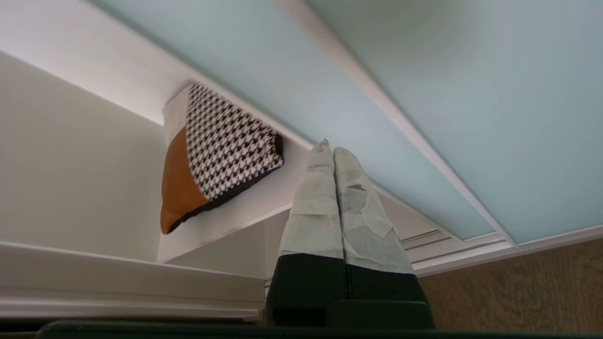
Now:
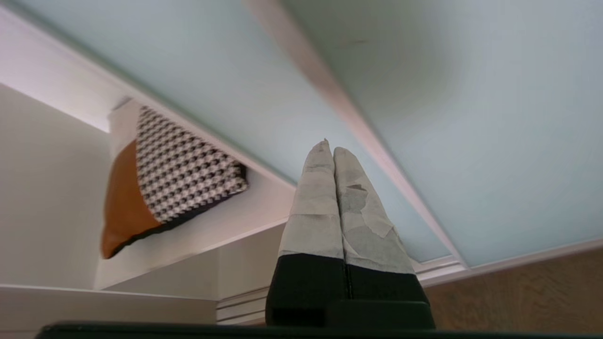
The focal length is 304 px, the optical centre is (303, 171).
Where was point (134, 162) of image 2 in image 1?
[185, 147]
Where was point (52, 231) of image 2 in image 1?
[122, 211]
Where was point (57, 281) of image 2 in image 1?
[127, 253]
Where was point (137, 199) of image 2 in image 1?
[188, 180]
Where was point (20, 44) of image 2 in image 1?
[90, 50]
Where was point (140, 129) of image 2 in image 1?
[189, 117]
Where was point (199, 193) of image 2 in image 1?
[241, 170]
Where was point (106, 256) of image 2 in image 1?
[165, 231]
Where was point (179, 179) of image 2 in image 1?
[222, 158]
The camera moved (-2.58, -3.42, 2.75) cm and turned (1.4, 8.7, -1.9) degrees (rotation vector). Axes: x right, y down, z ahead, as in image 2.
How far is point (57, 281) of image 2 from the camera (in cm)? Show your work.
In image 1: (127, 253)
Lens distortion: small
With the camera's turn undone = (127, 253) rotated by (-1.4, -8.7, 1.9) degrees = (54, 263)
Parallax in y = 263 − 281 = -18 px
Pixels from centre = 263 − 171 = 92 px
Depth = (focal length × move down − pixels from centre × move ahead) / parallax = (304 × (-3.42) − 92 × 2.75) / (-18) = (-1039.68 − 253) / (-18) = -1292.68 / (-18) = 71.8 cm
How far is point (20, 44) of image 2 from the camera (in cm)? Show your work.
In image 1: (90, 50)
Lens distortion: small
With the camera's turn undone = (90, 50) rotated by (-1.4, -8.7, 1.9) degrees = (20, 35)
Parallax in y = 35 − 44 = -9 px, too small to triangulate
Depth by eye ≈ 67.9 cm
